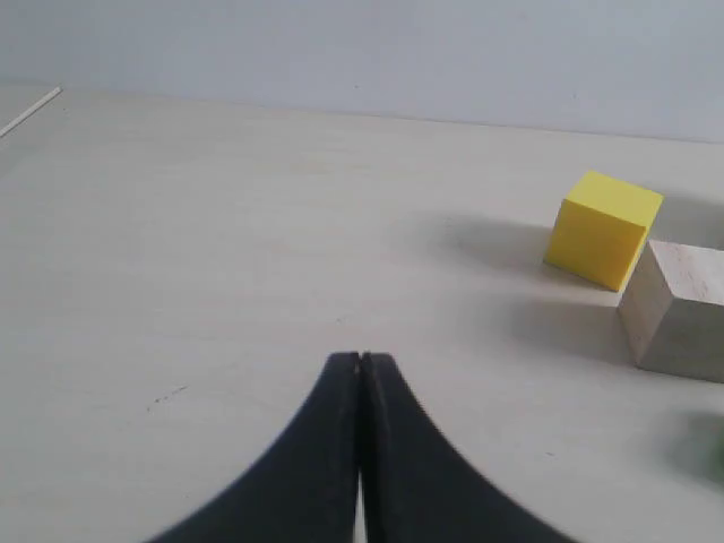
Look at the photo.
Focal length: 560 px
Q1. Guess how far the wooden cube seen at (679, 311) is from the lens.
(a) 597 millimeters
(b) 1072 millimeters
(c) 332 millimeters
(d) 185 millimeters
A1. (c)

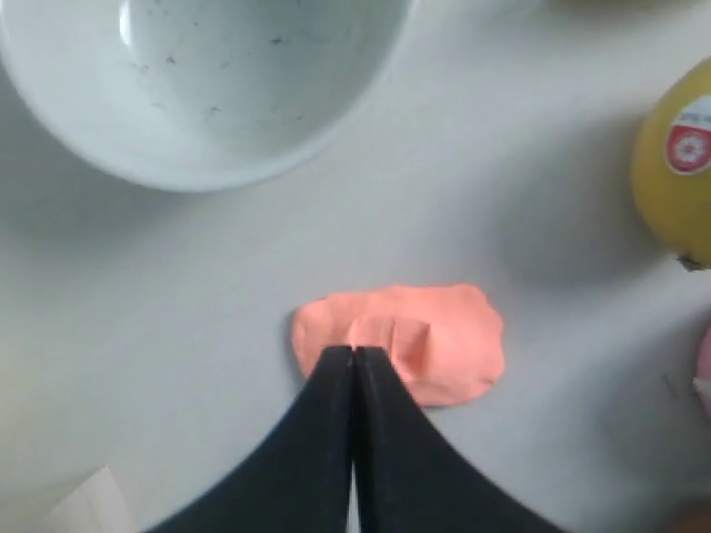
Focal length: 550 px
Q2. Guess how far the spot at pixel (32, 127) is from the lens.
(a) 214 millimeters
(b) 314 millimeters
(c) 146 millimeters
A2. (a)

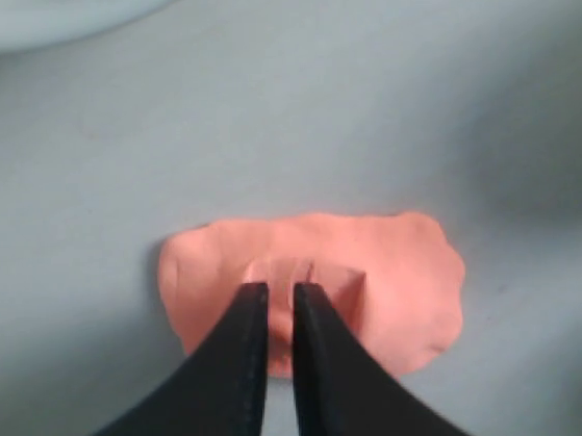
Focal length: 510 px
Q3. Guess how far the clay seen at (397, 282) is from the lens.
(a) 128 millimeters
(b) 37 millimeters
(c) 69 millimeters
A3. (a)

